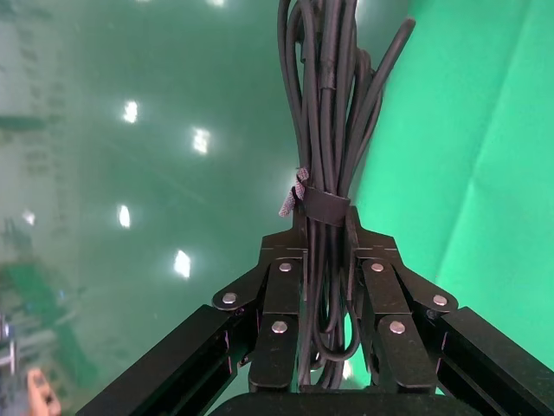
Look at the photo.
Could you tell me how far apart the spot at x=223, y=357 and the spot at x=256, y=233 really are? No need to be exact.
43 centimetres.

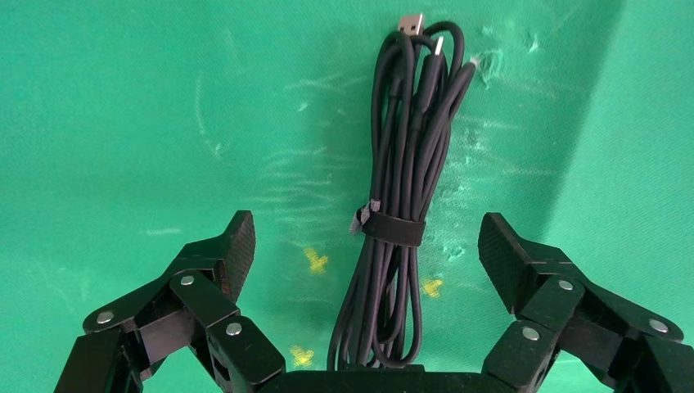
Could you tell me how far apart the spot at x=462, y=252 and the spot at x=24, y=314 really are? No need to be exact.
26 centimetres.

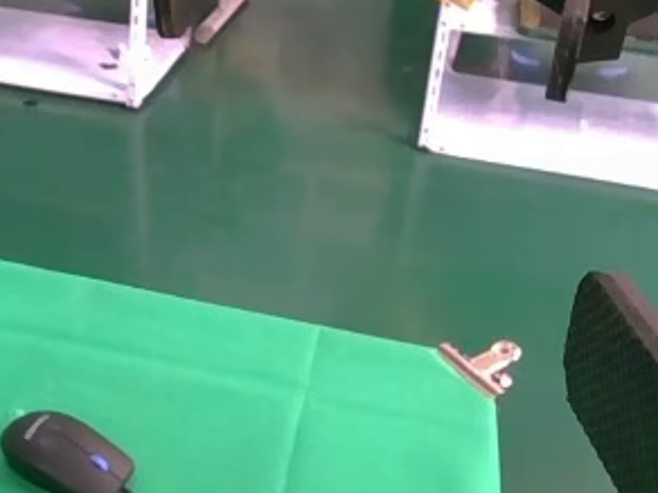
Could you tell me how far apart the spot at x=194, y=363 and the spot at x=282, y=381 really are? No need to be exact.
8 centimetres.

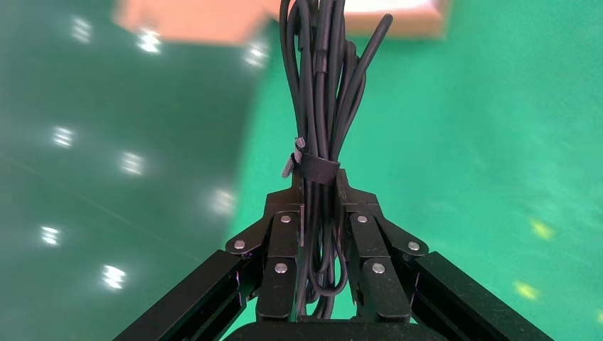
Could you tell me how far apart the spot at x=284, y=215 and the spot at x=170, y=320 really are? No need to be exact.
6 centimetres.

